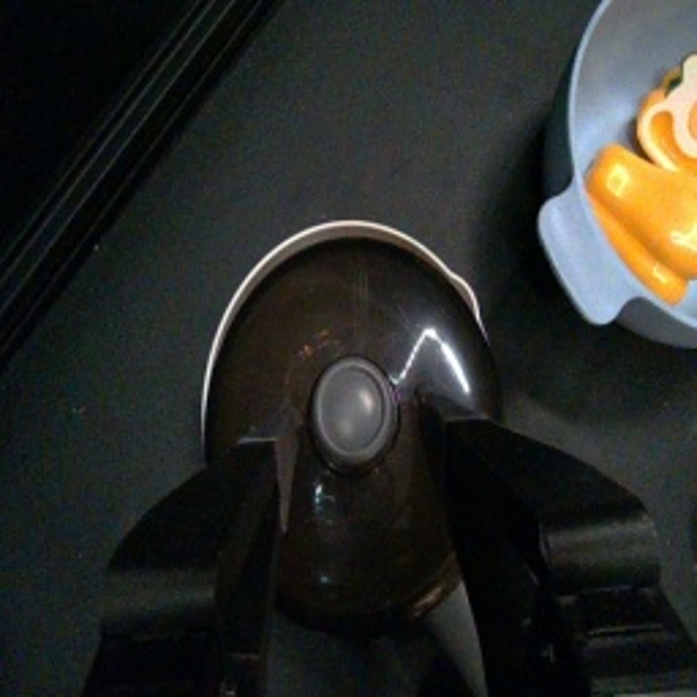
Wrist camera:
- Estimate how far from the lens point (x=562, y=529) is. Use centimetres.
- around 7.3 cm
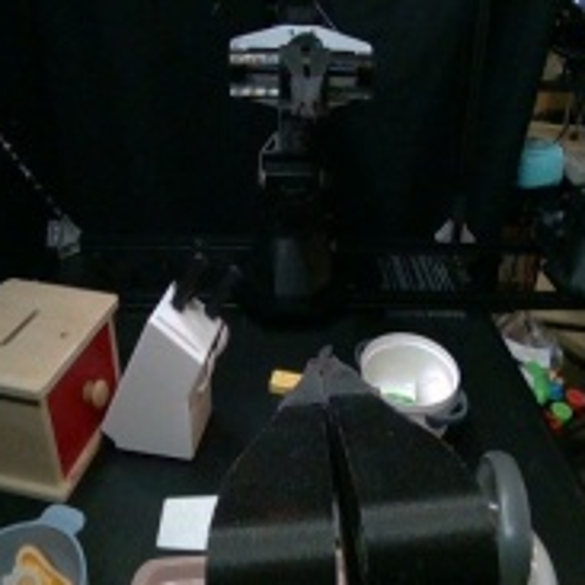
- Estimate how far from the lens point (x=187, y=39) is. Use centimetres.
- around 80.7 cm
